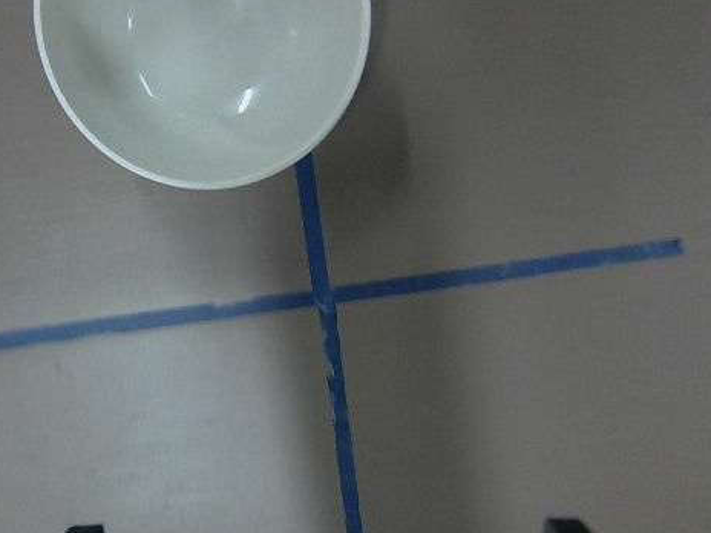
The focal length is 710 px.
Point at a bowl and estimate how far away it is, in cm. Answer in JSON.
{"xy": [204, 34], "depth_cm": 38.5}
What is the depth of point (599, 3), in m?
0.383
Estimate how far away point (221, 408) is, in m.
0.422
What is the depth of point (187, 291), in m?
0.410
